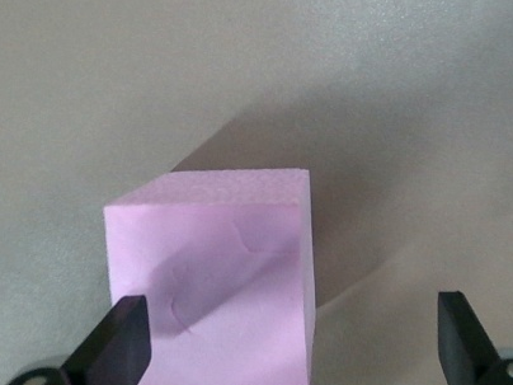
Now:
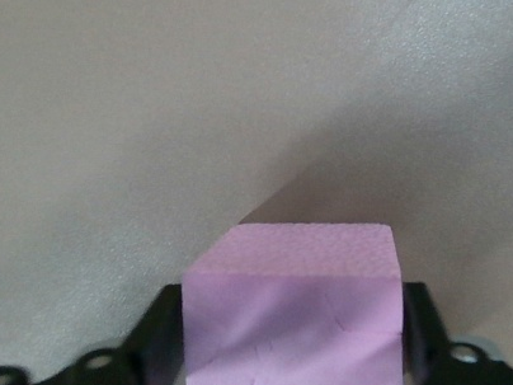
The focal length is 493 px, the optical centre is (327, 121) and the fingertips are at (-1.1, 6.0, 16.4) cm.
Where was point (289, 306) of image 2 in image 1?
[200, 230]
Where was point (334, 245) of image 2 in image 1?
[250, 184]
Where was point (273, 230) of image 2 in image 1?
[200, 175]
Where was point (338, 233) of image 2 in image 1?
[258, 175]
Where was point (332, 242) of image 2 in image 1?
[249, 181]
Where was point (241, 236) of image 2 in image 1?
[169, 180]
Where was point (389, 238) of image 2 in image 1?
[303, 178]
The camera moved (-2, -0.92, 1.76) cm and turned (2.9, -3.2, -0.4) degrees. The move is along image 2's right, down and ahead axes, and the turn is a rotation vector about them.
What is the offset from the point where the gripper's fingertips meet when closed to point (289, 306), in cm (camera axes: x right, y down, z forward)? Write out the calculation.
In image 1: (200, 230)
Lens distortion: small
Without the rotation = (200, 230) rotated by (-2.9, 3.2, 0.4) degrees = (227, 254)
Parallax in x = 227 - 289 = -62 px
Pixels from centre = 227 - 327 = -100 px
Depth = (focal length * move right - pixels from centre * move ahead) / parallax = (493 * (-2) - (-100) * 1.76) / (-62) = (-986 - (-176)) / (-62) = -810 / (-62) = 13.1 cm
Right of the camera = (x - centre x) * depth / focal length = (289 - 327) * 13.1 / 493 = -1.0 cm
Down from the camera = (y - centre y) * depth / focal length = (306 - 121) * 13.1 / 493 = 4.9 cm
From the fingertips = (right, down, depth) - fingertips = (-1.0, 4.9, 13.1) - (-1.1, 6.0, 16.4) = (0.1, -1.1, -3.3) cm
Is that point where the fingertips would close? maybe
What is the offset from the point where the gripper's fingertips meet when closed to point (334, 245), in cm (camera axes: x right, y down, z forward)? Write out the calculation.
In image 1: (250, 184)
Lens distortion: small
Without the rotation = (250, 184) rotated by (-2.9, 3.2, 0.4) degrees = (277, 209)
Parallax in x = 277 - 334 = -57 px
Pixels from centre = 277 - 327 = -50 px
Depth = (focal length * move right - pixels from centre * move ahead) / parallax = (493 * (-2) - (-50) * 1.76) / (-57) = (-986 - (-88)) / (-57) = -898 / (-57) = 15.8 cm
Right of the camera = (x - centre x) * depth / focal length = (334 - 327) * 15.8 / 493 = 0.2 cm
Down from the camera = (y - centre y) * depth / focal length = (245 - 121) * 15.8 / 493 = 4.0 cm
From the fingertips = (right, down, depth) - fingertips = (0.2, 4.0, 15.8) - (-1.1, 6.0, 16.4) = (1.3, -2.0, -0.6) cm
Is that point where the fingertips would close? no
